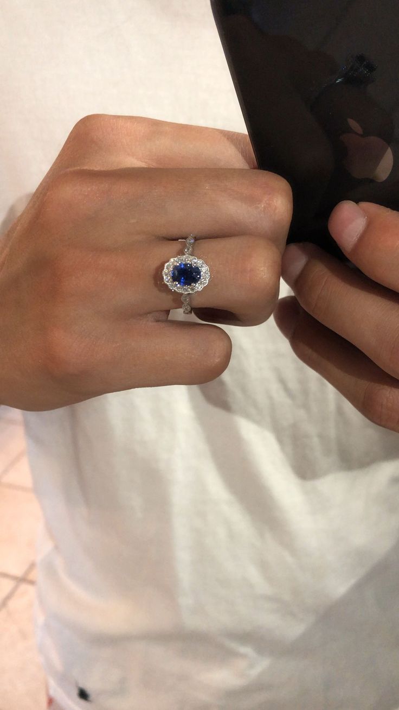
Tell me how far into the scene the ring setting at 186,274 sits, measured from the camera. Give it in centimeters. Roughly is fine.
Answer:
14 centimeters.
